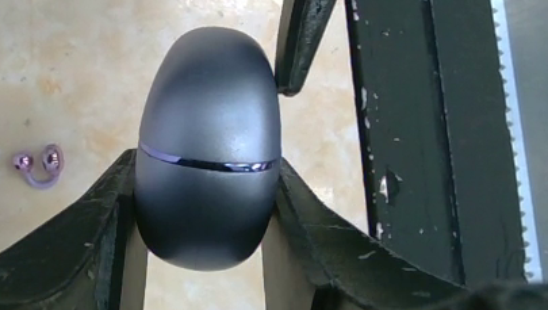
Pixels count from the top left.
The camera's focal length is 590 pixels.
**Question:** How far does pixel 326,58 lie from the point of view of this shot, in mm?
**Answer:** Around 414mm.

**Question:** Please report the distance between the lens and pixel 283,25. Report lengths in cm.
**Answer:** Around 11.4cm.

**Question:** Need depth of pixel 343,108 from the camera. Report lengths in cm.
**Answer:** Around 41.7cm.

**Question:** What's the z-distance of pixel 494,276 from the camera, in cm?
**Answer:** Around 44.6cm.

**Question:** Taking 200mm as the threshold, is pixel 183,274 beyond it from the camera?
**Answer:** Yes.

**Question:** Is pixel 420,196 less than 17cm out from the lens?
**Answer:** No.

